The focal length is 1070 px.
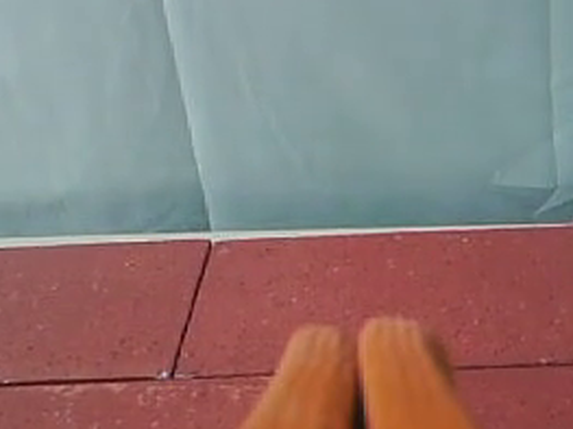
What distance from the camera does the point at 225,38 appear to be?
692mm

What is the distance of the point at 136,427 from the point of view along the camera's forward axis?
1.717ft

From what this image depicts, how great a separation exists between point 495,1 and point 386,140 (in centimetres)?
12.3

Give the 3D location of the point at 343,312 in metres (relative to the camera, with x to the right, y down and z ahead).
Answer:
(0.030, 0.052, 0.574)

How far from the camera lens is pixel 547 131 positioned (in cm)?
69.4

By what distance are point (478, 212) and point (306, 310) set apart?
20.5 cm

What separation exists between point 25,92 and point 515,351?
1.266 feet

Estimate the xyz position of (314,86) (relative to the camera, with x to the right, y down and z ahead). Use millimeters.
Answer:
(18, -84, 701)

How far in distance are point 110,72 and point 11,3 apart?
0.248 feet

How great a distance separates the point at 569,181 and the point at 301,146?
18.2 centimetres

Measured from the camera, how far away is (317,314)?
0.57 metres

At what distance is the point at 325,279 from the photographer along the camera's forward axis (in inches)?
23.58

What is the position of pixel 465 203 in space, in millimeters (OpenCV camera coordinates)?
(123, -7, 734)

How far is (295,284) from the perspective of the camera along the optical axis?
0.60 m

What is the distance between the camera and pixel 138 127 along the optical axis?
2.423ft

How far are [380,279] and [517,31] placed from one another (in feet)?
0.62

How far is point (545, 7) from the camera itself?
2.119ft

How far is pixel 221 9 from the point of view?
2.233ft
